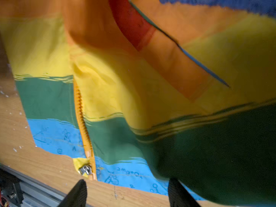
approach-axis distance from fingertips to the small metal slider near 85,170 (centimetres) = 6.0
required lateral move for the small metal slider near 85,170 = left
